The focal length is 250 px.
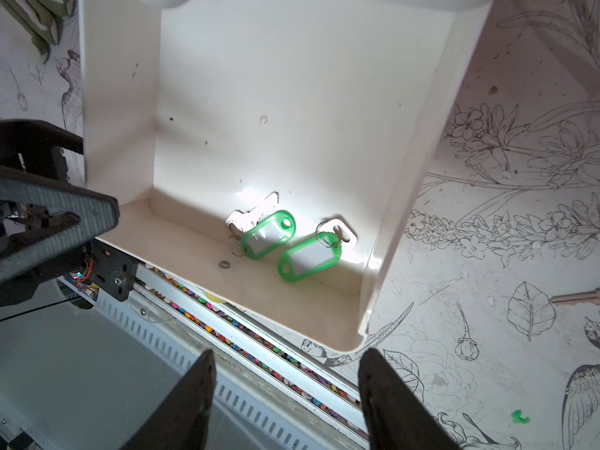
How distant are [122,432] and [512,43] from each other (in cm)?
67.3

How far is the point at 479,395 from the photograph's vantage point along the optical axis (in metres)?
0.250

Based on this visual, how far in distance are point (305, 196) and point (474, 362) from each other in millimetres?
222

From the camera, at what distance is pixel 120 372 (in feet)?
1.258

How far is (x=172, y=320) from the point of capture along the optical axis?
334 mm

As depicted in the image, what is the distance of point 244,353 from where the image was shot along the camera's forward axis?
319 mm

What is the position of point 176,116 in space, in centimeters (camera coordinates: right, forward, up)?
(-8.5, 16.9, 7.0)

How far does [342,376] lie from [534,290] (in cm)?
19.5

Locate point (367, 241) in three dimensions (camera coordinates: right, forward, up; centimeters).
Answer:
(4.6, 17.7, -1.0)

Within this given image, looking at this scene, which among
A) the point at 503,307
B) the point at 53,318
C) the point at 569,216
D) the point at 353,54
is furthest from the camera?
the point at 53,318

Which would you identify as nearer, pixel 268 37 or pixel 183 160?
pixel 268 37

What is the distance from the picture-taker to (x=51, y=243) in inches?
4.27

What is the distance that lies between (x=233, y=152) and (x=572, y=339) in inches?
12.19

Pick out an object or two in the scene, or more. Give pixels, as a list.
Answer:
- small washer (223,264)

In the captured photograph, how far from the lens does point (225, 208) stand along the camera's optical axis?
18.9cm

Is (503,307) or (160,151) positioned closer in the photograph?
(160,151)

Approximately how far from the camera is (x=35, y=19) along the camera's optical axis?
0.280 metres

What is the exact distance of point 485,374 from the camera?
0.245 metres
